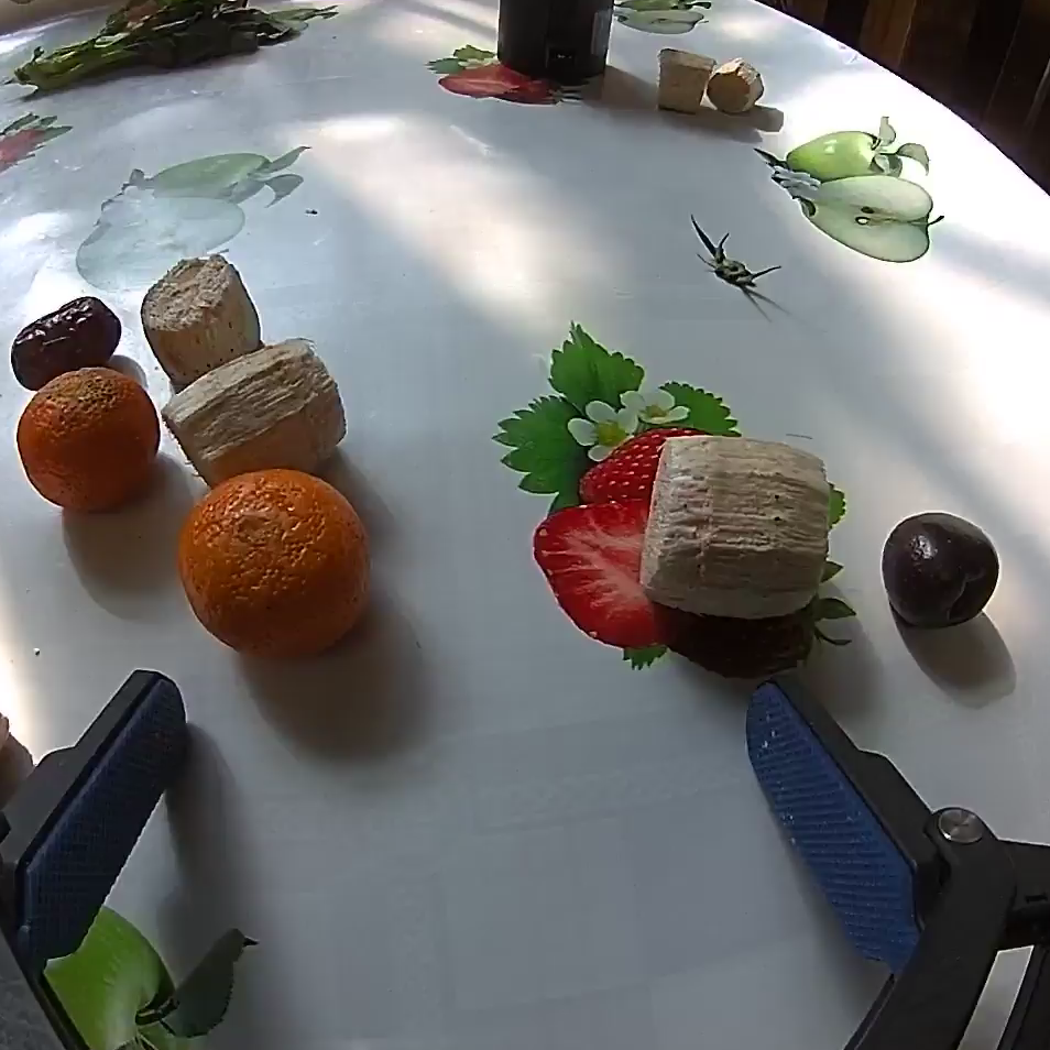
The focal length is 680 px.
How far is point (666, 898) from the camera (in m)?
0.092
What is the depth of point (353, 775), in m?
0.105
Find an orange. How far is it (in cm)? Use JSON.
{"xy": [270, 556], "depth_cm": 10.2}
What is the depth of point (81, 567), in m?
0.127
